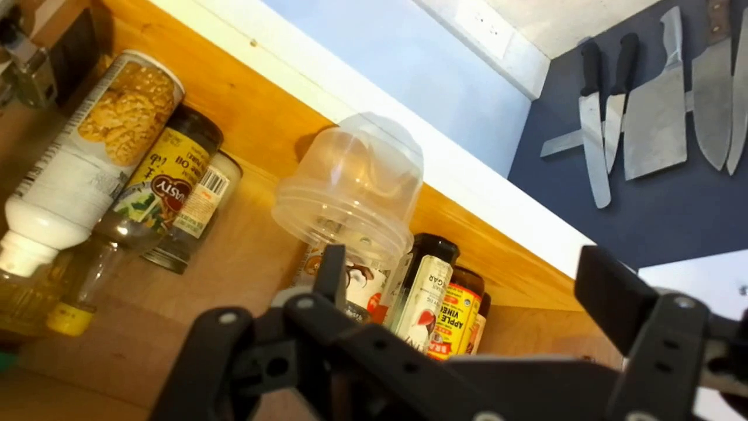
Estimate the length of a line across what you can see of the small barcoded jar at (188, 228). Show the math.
Physical size ≈ 14.0 cm
Edges: (161, 266), (236, 162)
Size in the image = √((236 - 161)² + (266 - 162)²) = 128 px
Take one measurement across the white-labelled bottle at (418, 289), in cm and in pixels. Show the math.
Physical size ≈ 4.6 cm
Edges: (401, 283), (443, 299)
Size in the image = √((443 - 401)² + (299 - 283)²) = 45 px
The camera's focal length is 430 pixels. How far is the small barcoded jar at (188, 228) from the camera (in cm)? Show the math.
Distance from the camera = focal length × physical size / size in the image = 430 × 14.0 / 128 = 47.0 cm
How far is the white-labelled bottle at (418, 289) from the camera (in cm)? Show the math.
Distance from the camera = focal length × physical size / size in the image = 430 × 4.6 / 45 = 44.0 cm
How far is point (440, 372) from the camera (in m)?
0.084
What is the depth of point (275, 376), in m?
0.115
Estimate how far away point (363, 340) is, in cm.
9.4
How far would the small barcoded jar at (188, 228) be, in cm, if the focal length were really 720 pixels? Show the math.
Distance from the camera = focal length × physical size / size in the image = 720 × 14.0 / 128 = 78.8 cm
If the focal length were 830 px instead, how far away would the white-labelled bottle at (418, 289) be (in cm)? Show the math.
Distance from the camera = focal length × physical size / size in the image = 830 × 4.6 / 45 = 84.8 cm
